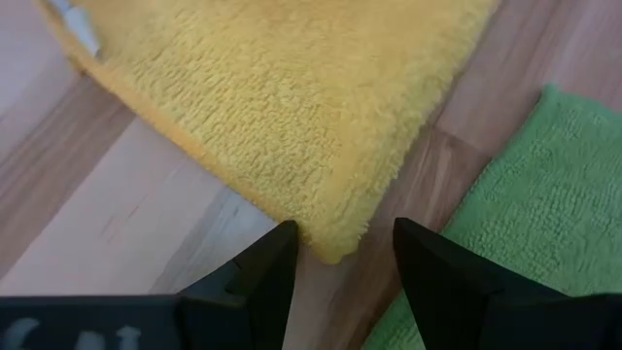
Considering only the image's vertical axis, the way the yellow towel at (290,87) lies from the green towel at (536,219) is up.
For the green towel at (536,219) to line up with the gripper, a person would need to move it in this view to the left.
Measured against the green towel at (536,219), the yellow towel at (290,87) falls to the left in the image.
